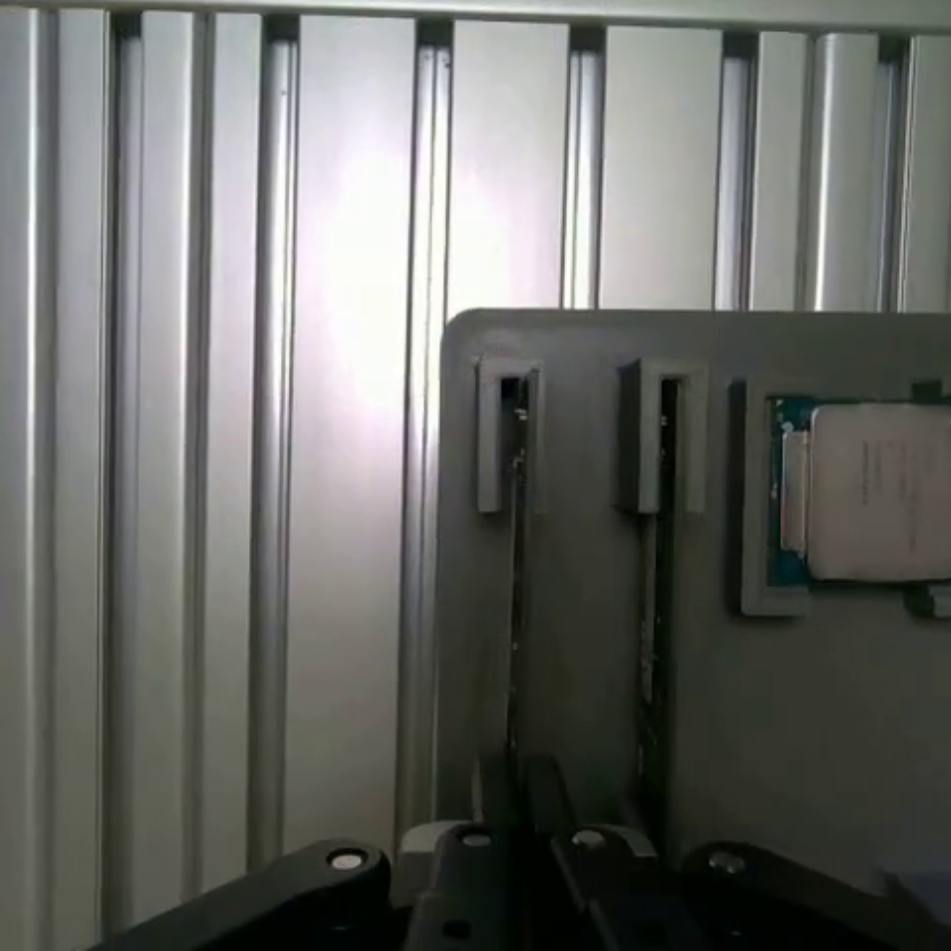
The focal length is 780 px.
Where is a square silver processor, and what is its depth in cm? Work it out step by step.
Location: (888, 494)
Endpoints: (888, 405), (888, 581)
Apparent size = 581 - 405 = 176 px
True size: about 4.2 cm
Distance from the camera = focal length * true size / apparent size = 780 * 4.2 / 176 = 18.6 cm
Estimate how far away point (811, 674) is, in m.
0.200
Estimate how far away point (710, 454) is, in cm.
19.7
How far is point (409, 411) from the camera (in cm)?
20.5
